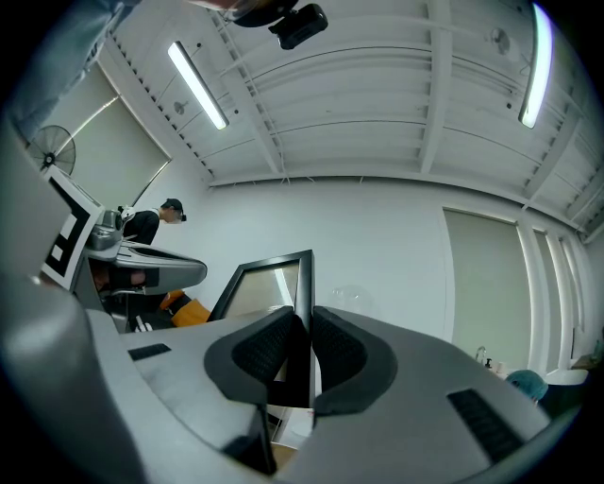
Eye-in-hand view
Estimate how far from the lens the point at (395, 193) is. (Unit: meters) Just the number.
1.475

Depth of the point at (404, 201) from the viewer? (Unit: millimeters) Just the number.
1387

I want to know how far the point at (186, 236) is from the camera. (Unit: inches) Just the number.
96.2

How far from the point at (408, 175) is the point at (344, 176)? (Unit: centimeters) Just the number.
82.6

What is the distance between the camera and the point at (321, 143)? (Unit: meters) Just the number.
1.597

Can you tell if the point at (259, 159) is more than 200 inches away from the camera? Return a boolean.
false

